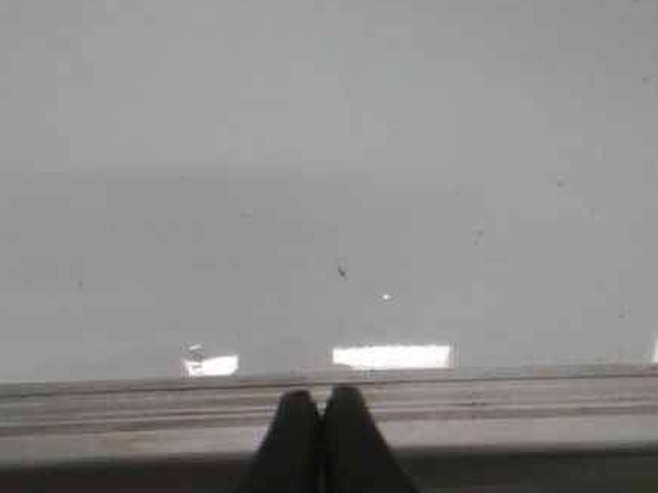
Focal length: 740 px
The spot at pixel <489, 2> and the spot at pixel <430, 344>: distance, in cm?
9.2 centimeters.
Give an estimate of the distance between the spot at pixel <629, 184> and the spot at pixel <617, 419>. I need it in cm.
6.1 centimeters.
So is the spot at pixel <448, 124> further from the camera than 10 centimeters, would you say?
Yes.
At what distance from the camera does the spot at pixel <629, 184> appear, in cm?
19.7 centimeters.
